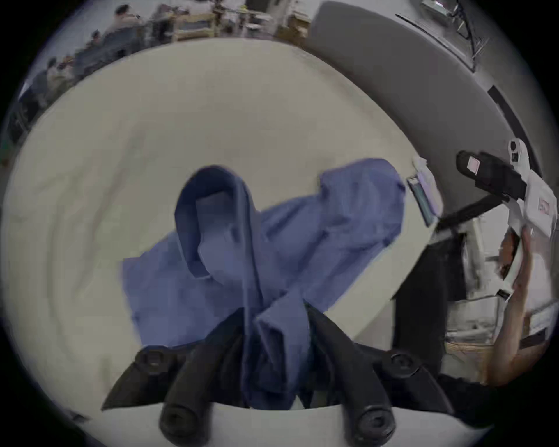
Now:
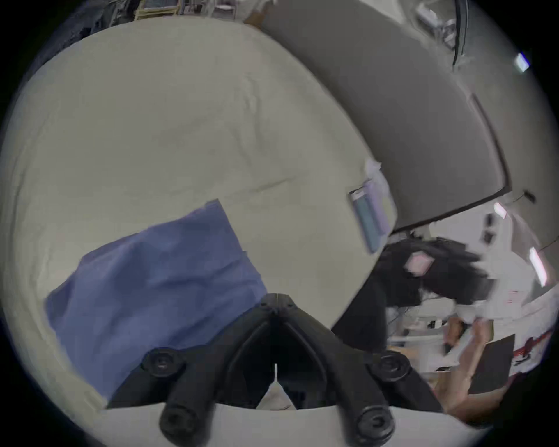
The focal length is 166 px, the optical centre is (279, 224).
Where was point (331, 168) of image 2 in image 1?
[391, 163]
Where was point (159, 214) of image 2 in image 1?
[297, 182]
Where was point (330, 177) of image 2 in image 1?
[391, 170]
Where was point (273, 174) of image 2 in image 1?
[358, 164]
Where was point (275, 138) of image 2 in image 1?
[352, 140]
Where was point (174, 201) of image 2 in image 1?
[305, 175]
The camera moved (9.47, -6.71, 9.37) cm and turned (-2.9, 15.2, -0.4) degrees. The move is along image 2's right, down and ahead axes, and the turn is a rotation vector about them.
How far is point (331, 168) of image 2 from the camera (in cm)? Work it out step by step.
In image 1: (391, 163)
Lens distortion: too large to triangulate
Estimated depth ≈ 37.4 cm
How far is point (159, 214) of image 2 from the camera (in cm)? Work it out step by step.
In image 1: (297, 182)
Lens distortion: too large to triangulate
Estimated depth ≈ 15.3 cm
